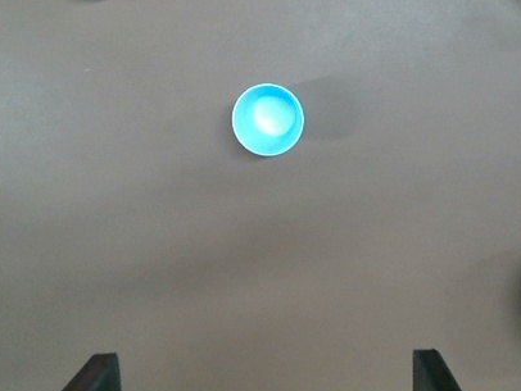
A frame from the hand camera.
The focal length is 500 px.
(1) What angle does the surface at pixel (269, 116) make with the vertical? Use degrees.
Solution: 86
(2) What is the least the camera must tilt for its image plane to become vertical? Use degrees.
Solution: 74
